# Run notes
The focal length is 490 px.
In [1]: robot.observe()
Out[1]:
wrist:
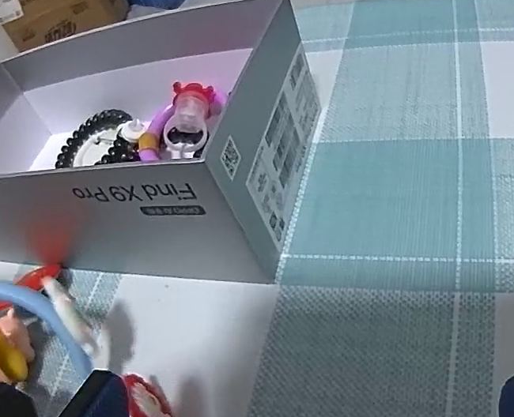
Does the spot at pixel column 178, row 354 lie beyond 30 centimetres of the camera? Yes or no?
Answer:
No
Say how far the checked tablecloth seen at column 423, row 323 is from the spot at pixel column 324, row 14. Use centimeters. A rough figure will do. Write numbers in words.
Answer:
Twenty-one centimetres
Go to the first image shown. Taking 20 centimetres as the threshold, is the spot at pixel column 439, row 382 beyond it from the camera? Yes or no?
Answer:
No
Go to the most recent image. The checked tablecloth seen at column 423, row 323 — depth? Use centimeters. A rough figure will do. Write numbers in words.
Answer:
Fourteen centimetres
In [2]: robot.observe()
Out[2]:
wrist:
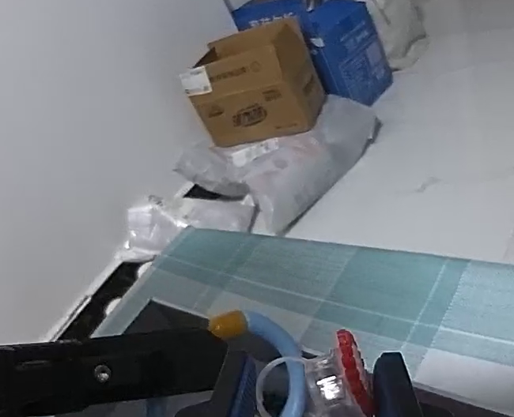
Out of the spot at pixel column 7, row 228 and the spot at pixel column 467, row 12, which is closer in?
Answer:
The spot at pixel column 7, row 228
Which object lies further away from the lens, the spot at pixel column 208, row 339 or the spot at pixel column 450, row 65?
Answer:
The spot at pixel column 450, row 65
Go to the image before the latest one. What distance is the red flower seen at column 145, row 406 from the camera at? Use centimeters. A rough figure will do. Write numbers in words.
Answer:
Fifteen centimetres
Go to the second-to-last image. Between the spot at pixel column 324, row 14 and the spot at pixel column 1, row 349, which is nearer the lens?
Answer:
The spot at pixel column 1, row 349
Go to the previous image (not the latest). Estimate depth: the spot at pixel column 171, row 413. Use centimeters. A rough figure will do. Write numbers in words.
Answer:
Fifteen centimetres
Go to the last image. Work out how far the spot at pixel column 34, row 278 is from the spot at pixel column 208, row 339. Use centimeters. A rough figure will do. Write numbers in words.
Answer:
Ninety-six centimetres
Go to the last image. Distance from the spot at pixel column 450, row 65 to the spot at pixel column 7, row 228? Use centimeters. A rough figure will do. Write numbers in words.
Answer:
One hundred twenty-six centimetres
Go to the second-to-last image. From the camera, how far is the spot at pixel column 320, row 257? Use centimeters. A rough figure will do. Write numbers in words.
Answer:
Seventeen centimetres
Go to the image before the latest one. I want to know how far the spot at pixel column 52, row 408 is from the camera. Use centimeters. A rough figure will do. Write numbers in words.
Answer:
Seventeen centimetres
